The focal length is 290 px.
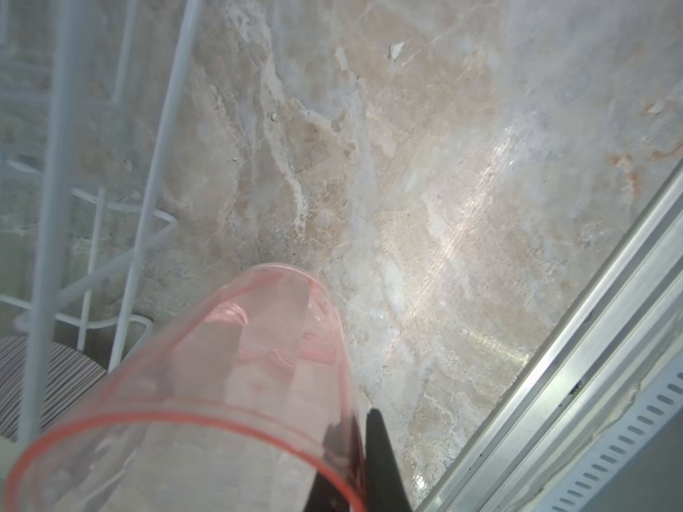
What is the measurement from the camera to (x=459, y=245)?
18.6 cm

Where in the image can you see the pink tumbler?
(235,377)

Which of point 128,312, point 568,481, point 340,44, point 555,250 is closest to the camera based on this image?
point 340,44

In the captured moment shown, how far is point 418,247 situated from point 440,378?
101 millimetres

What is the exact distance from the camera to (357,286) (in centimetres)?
19.6

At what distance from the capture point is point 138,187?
0.600 feet

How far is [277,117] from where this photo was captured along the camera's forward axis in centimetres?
16.8

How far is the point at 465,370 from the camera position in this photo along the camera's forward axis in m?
0.214

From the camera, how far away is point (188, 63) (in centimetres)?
16.2

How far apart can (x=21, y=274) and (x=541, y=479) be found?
0.432 meters

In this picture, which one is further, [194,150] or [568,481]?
[568,481]

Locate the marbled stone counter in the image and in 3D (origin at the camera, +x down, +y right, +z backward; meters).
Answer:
(439, 177), at (-0.045, 0.061, -0.174)

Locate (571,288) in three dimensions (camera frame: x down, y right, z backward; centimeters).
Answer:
(2.1, 16.1, -19.2)

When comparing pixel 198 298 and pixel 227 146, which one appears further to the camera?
pixel 198 298

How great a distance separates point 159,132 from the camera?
0.173 meters

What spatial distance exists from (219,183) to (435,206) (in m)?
0.135

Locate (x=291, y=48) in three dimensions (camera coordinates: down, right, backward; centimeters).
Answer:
(-10.4, -2.6, -15.8)

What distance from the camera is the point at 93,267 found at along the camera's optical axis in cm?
19.9

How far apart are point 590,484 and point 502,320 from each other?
188mm
